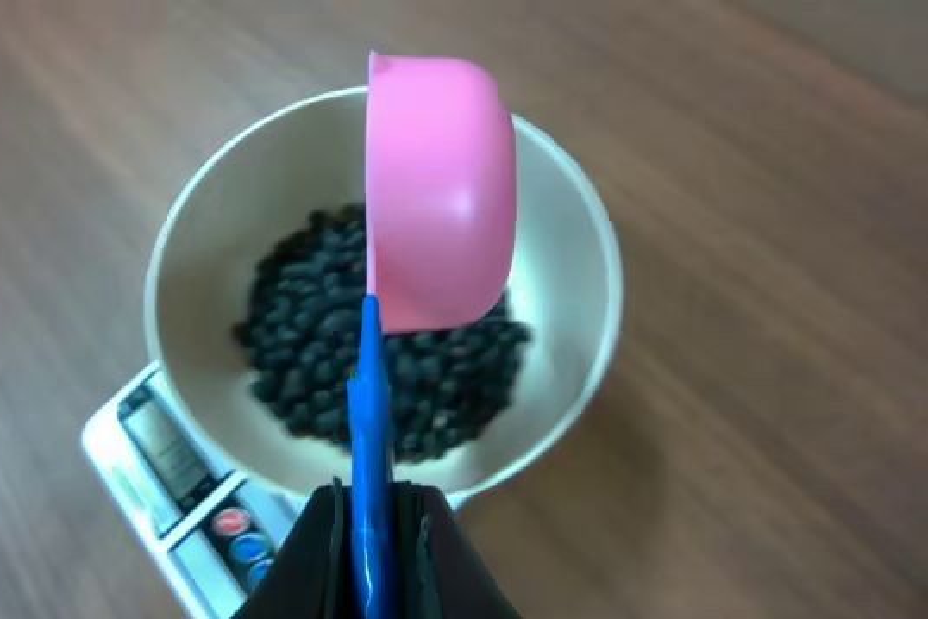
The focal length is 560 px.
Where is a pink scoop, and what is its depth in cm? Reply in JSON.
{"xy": [440, 131], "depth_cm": 12.7}
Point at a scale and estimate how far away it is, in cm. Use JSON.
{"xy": [209, 523], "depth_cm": 25.3}
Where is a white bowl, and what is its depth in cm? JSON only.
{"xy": [287, 169], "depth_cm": 24.9}
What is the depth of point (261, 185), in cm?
24.5
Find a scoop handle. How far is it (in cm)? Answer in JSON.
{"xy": [366, 388], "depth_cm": 9.1}
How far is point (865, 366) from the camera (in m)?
0.272
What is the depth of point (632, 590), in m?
0.244
